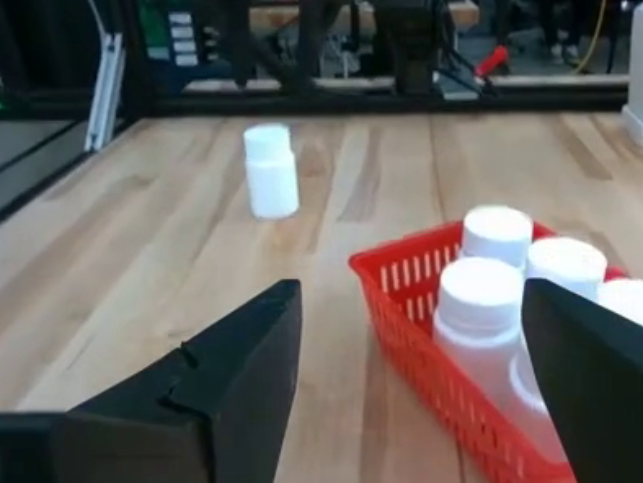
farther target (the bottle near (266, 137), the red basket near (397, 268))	The bottle
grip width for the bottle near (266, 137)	3.7 cm
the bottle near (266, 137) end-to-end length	7.7 cm
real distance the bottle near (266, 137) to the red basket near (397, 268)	17.8 cm
